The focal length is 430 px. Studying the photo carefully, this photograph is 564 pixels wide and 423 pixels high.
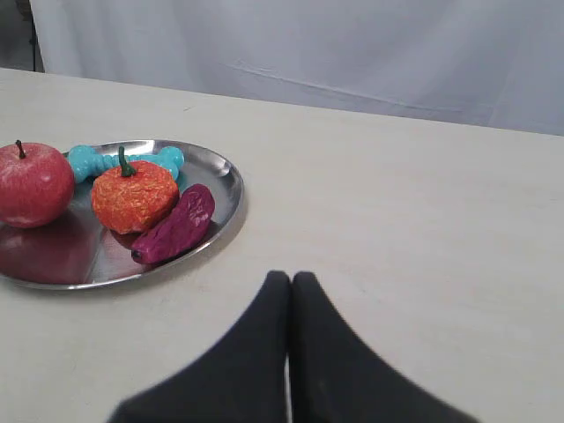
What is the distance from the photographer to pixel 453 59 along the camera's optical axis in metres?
0.94

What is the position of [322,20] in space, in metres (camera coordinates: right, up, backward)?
(0.093, 0.388, -0.977)

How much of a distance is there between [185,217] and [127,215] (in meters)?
0.05

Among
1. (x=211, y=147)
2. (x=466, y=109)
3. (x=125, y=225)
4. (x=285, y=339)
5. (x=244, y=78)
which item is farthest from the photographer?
(x=244, y=78)

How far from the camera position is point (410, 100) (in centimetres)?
101.7

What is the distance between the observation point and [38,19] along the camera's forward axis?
1.02 m

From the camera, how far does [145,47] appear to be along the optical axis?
1125 millimetres

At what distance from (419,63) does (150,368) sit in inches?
34.38

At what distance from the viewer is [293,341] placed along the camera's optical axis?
10.0 centimetres

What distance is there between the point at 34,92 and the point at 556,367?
0.81m

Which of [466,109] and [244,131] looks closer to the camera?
[244,131]

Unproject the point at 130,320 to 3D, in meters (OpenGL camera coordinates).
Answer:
(-0.116, -0.097, -0.338)

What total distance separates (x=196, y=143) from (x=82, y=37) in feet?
2.38

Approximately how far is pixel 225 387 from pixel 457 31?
98.9cm

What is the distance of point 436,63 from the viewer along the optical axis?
95.2cm

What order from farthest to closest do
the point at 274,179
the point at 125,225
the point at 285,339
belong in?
the point at 274,179
the point at 125,225
the point at 285,339

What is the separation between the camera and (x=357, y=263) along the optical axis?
392 millimetres

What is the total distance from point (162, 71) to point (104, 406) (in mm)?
1010

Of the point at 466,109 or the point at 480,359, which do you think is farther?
the point at 466,109

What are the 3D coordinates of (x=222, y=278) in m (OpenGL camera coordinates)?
(-0.051, -0.073, -0.376)

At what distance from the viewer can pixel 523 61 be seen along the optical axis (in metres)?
0.89

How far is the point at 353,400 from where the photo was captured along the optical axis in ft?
0.20

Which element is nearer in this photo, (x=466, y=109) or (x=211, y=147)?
(x=211, y=147)
